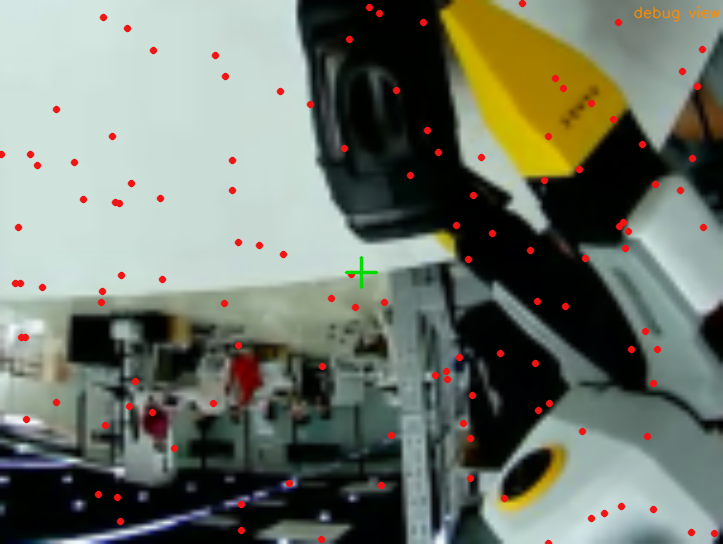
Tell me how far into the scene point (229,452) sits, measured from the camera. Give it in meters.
Around 5.974 metres

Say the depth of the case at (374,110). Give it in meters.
Around 0.153 metres

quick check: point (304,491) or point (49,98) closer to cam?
Point (49,98)

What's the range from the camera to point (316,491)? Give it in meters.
Around 5.985 metres

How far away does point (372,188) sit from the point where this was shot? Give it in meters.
Around 0.163 metres

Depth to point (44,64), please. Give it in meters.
Around 0.187 metres

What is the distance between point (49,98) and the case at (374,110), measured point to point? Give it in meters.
Around 0.175 metres

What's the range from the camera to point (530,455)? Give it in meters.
Around 0.173 metres

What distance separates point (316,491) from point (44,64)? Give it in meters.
Around 6.474 metres

